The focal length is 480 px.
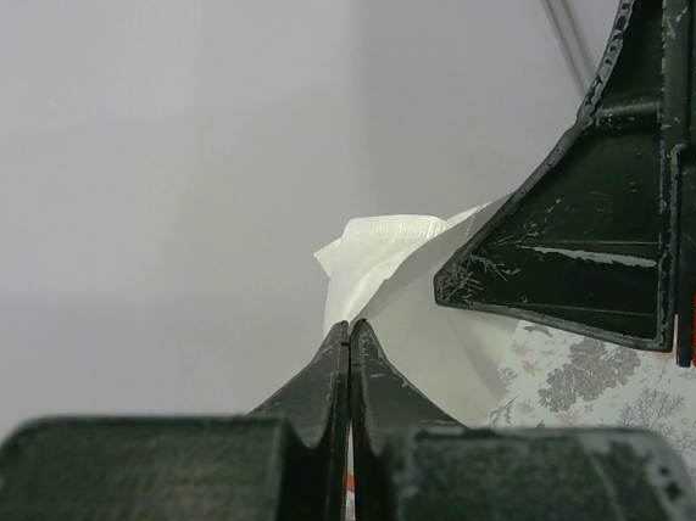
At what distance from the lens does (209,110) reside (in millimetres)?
633

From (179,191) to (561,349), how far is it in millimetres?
561

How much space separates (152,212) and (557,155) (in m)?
0.597

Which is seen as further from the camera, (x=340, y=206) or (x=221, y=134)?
(x=340, y=206)

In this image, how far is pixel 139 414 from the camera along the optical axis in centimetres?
70.8

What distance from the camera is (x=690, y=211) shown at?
0.110 meters

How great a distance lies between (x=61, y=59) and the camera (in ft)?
1.823

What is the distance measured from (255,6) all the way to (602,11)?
531 millimetres

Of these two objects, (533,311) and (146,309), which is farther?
(146,309)

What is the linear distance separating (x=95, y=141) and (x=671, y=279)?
2.074 ft

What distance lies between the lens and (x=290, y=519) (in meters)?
0.042

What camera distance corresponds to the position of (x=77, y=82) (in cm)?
56.8

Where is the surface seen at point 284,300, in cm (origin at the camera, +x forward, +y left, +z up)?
(75.1, 9.9, -6.2)

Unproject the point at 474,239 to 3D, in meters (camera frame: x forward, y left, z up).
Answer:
(0.168, -0.045, 0.007)

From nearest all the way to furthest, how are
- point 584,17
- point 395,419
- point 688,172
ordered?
1. point 395,419
2. point 688,172
3. point 584,17

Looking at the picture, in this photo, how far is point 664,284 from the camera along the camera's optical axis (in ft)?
0.400

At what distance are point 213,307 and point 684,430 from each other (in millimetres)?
608

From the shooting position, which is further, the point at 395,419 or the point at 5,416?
the point at 5,416

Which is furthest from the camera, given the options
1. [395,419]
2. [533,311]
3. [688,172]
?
[533,311]

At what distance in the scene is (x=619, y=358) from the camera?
587mm

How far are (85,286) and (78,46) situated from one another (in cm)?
29.4

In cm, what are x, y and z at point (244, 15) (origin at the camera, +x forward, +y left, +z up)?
(61.7, 13.2, 31.4)

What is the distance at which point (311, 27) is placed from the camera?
25.69 inches
